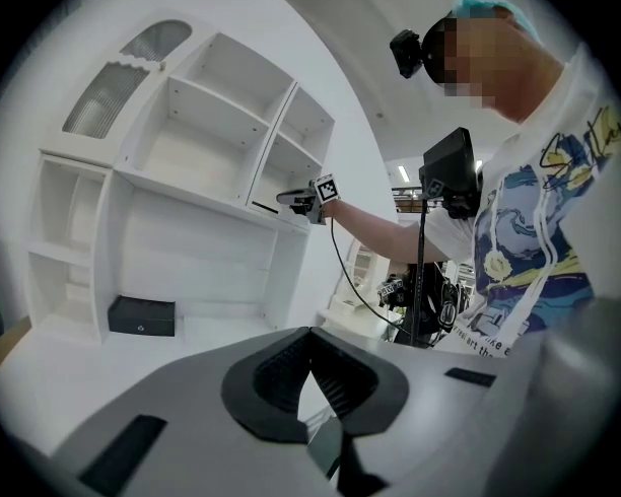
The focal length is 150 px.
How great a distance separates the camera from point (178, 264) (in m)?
0.512

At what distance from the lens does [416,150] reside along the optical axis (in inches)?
133.63

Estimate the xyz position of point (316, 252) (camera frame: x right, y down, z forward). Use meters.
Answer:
(0.038, 0.024, 1.042)

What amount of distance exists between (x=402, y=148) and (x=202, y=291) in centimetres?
536.2

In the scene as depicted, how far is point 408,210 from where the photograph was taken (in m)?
3.906

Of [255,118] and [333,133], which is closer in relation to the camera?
[255,118]

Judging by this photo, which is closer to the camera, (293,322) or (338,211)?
(338,211)

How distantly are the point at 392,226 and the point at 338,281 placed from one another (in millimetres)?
950

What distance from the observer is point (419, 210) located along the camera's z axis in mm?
3694

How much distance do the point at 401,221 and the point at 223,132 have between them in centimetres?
432.4

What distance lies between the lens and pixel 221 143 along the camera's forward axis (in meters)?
0.547

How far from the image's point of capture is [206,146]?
0.510 meters

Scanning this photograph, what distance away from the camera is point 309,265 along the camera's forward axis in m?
1.022

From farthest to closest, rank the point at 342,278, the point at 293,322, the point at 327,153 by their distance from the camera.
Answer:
the point at 342,278 → the point at 293,322 → the point at 327,153

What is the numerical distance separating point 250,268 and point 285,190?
0.461 metres

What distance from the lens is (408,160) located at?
3719 mm

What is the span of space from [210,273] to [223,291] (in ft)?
0.364

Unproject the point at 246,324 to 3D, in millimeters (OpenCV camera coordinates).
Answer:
(-314, 367, 665)

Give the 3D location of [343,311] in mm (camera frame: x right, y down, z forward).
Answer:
(272, 525, 1190)

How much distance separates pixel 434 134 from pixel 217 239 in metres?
5.511

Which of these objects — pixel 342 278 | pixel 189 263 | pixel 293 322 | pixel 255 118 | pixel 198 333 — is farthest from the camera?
pixel 342 278

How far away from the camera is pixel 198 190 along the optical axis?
0.363 meters

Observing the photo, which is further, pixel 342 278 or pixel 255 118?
pixel 342 278
